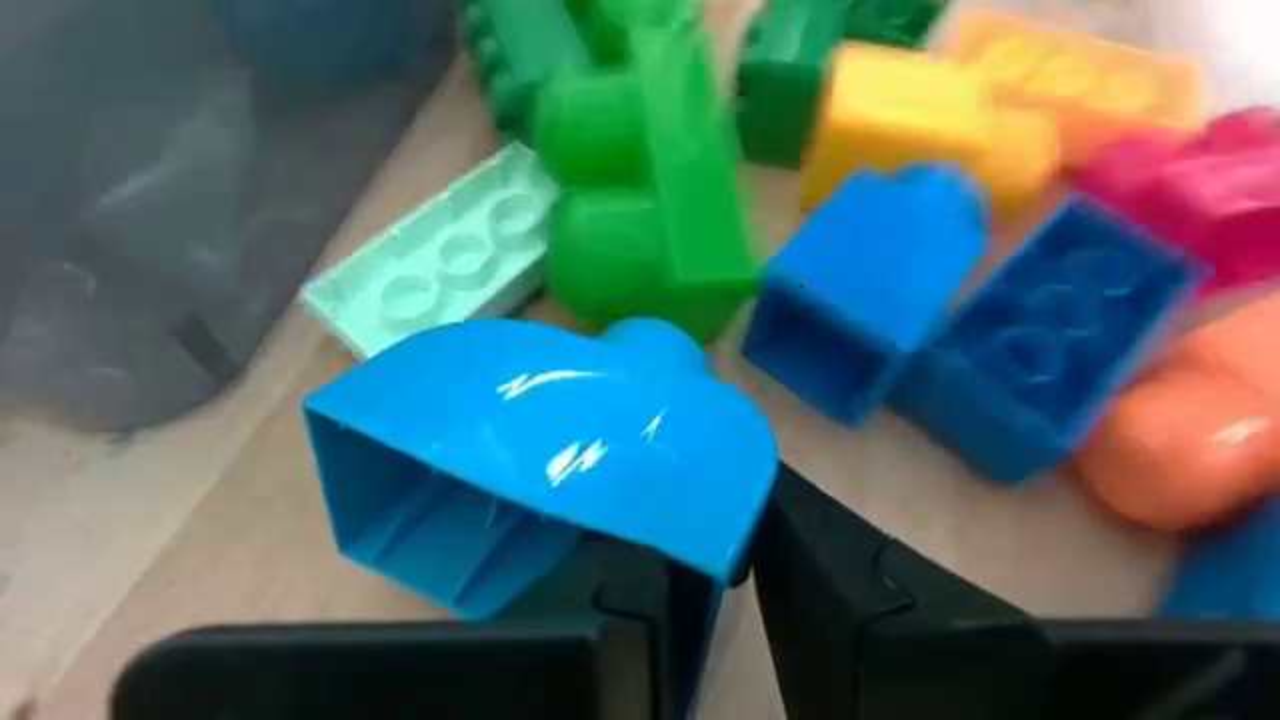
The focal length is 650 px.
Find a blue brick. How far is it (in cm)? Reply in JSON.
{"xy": [865, 277], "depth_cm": 11.7}
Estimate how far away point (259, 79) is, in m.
0.128
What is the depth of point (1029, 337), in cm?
12.4
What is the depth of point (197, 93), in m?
0.115
